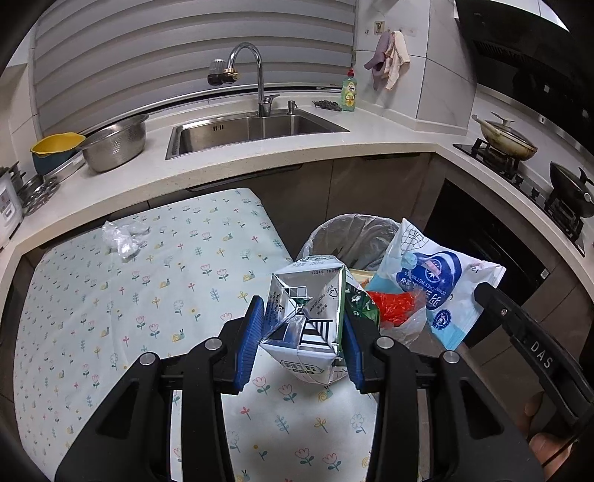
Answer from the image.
Of the point at (108,204) and the point at (302,240), the camera is closer to the point at (108,204).
The depth at the point at (120,316) is 255 mm.
The 3D distance between the point at (120,316) and the point at (144,91) comes to 944 mm.
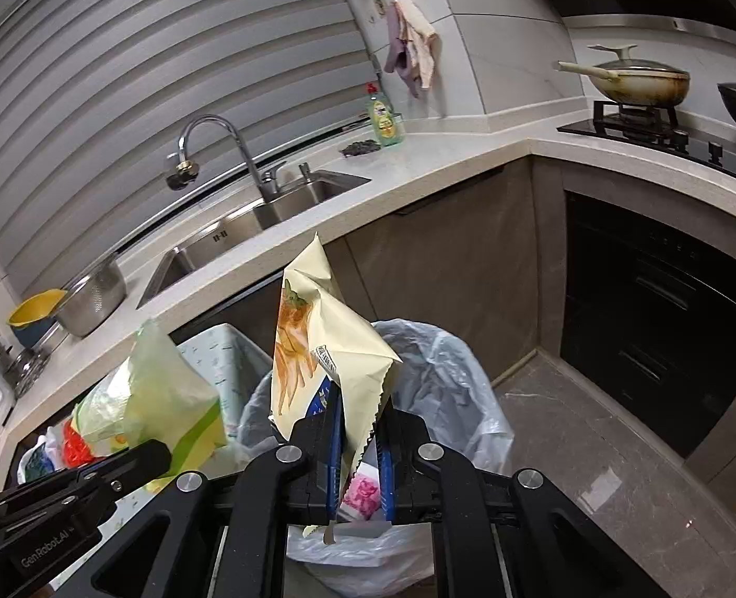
Of the point at (288,514) and the point at (592,317), the camera is closer to the point at (288,514).
The depth at the point at (581,331) is 805 mm.
The 3D distance between the point at (592,317) and the point at (118,147) comes to 1544 mm.
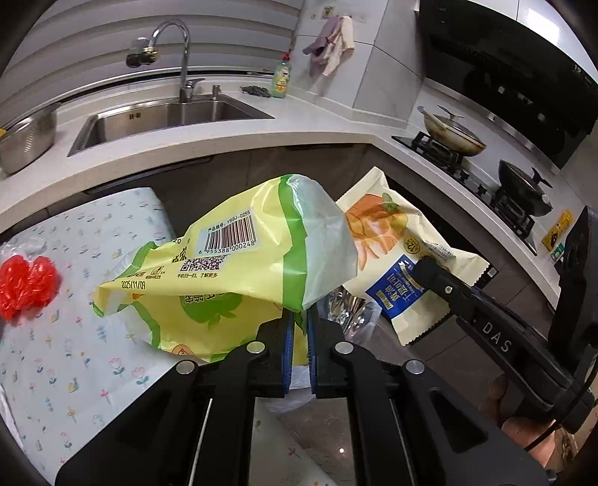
Of the point at (323,206) and the point at (382,221), the camera is closer to the point at (323,206).
The depth at the point at (379,129) is 871 mm.
The 3D distance between the point at (327,93) and the point at (323,206) comes to 980 mm.
